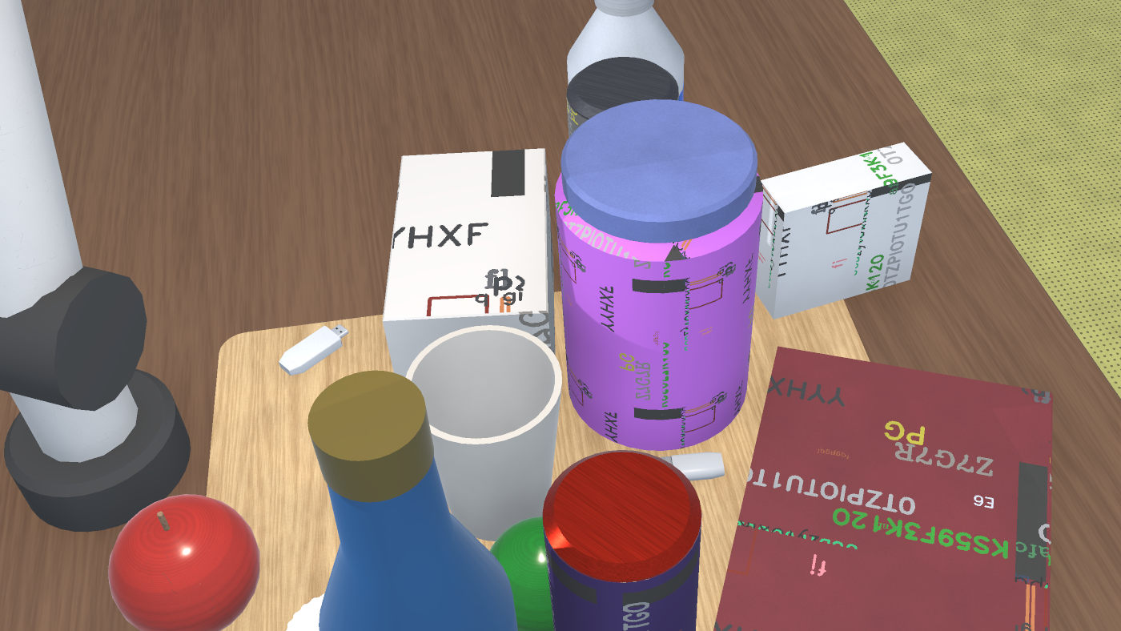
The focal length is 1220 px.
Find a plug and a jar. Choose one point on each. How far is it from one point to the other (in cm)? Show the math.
Plug: at (312, 350), depth ≈ 63.9 cm
Jar: at (658, 271), depth ≈ 49.9 cm
Offset in the image plane ≈ 17.4 cm
Depth offset = 63.9 - 49.9 = 14.0 cm
Straight-line distance = √(offset in the image plane² + depth offset²) = √(17.4² + 14.0²) = 22.3 cm
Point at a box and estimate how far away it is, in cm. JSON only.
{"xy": [469, 249], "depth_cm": 58.6}
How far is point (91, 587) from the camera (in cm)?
55.2
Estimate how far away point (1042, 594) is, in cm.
50.9
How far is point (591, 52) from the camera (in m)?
0.62
